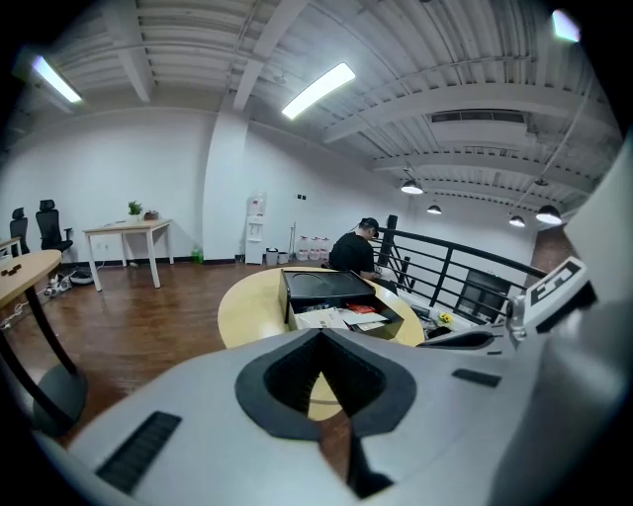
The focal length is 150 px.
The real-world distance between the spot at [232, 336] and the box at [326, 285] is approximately 0.25 meters.
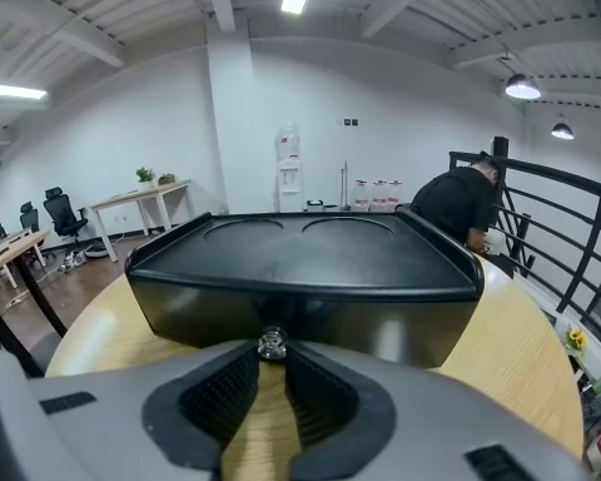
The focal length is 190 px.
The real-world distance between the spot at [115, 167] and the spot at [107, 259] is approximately 1.45 meters.
